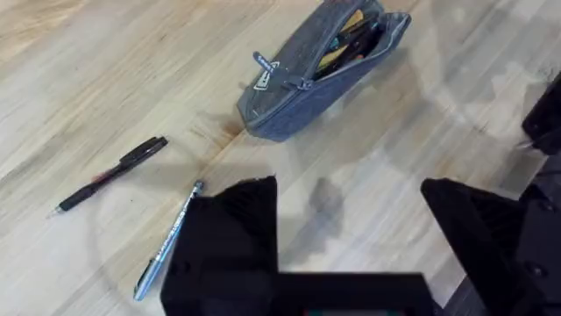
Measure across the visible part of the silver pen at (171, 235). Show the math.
Real size ~ 14.4 cm
Opposite edges: (135, 299), (202, 182)
Size in pixels = sqrt((202 - 135)**2 + (299 - 182)**2) = 135 px
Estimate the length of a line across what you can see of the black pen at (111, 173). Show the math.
Real size ~ 14.3 cm
Opposite edges: (49, 216), (163, 138)
Size in pixels = sqrt((163 - 49)**2 + (216 - 138)**2) = 138 px
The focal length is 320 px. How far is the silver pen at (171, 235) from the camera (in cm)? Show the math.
Distance from the camera = focal length * real size / size in pixels = 320 * 14.4 / 135 = 34.1 cm
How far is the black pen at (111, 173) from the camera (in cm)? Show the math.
Distance from the camera = focal length * real size / size in pixels = 320 * 14.3 / 138 = 33.2 cm
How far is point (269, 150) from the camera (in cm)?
39.9
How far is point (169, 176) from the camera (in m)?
0.369
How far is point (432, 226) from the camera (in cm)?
43.9
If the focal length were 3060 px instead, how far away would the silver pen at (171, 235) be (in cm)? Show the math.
Distance from the camera = focal length * real size / size in pixels = 3060 * 14.4 / 135 = 326.4 cm
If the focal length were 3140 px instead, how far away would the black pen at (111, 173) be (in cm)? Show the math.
Distance from the camera = focal length * real size / size in pixels = 3140 * 14.3 / 138 = 325.4 cm
